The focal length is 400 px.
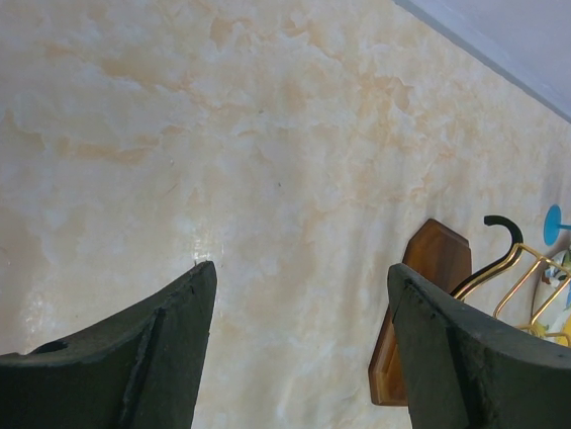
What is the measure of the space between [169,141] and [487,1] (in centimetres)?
36.8

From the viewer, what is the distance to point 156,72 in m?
0.25

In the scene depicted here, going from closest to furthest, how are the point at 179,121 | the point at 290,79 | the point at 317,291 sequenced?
the point at 179,121 < the point at 290,79 < the point at 317,291

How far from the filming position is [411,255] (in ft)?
1.41

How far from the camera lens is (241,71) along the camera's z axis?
287 mm

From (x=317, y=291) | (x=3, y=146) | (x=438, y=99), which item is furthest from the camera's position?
(x=438, y=99)

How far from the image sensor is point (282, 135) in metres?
0.32

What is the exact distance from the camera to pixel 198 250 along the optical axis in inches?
11.20

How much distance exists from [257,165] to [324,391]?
9.15 inches

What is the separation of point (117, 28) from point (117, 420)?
0.23 meters

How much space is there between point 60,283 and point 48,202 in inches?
1.89

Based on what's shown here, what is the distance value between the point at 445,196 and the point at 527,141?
0.739 feet

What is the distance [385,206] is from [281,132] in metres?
0.15

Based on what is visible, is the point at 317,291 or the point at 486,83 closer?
the point at 317,291

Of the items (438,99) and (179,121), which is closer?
(179,121)

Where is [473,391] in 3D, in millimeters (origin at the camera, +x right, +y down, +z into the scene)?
(36, 34, 73)

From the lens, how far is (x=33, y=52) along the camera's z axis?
8.42 inches

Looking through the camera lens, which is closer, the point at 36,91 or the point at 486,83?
the point at 36,91

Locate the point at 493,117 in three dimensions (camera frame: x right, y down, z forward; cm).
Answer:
(27.5, -12.8, 51.1)

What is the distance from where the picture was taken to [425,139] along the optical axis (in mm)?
428

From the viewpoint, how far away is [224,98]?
28.2 centimetres

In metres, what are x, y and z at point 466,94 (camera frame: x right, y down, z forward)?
(0.217, -0.144, 0.466)

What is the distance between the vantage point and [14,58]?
0.21m
